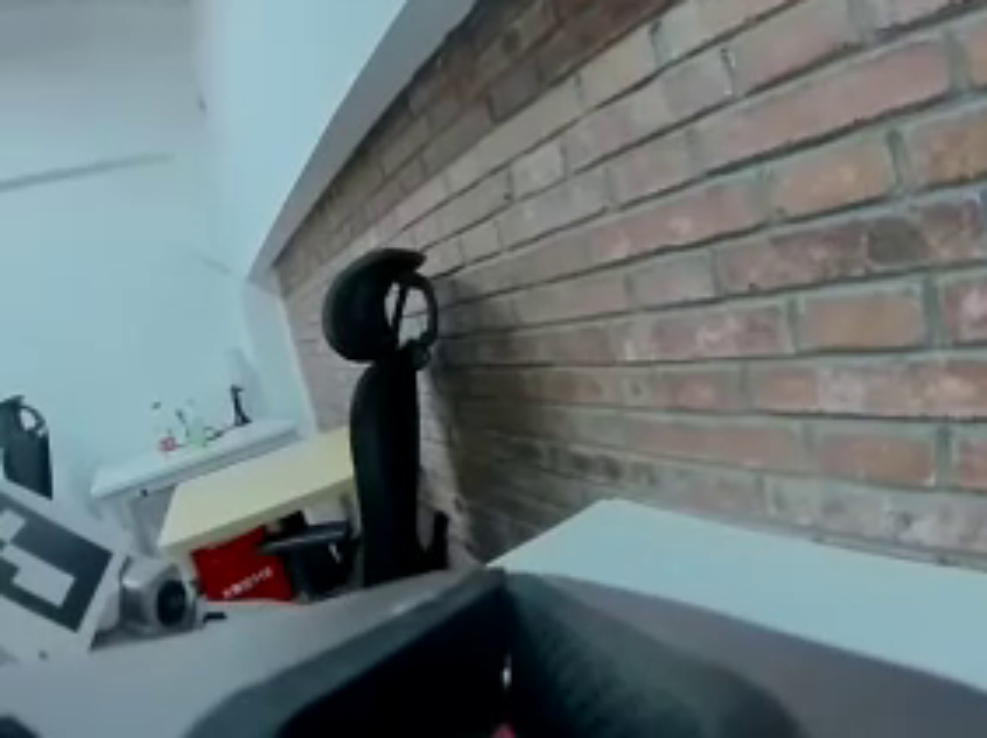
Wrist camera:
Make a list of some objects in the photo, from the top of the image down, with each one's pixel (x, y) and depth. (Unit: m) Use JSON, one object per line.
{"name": "black office chair", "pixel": [362, 320], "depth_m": 0.716}
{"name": "white desk", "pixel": [117, 487], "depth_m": 1.455}
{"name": "light wood desk", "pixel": [218, 505], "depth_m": 1.108}
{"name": "red box", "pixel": [236, 568], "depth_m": 1.651}

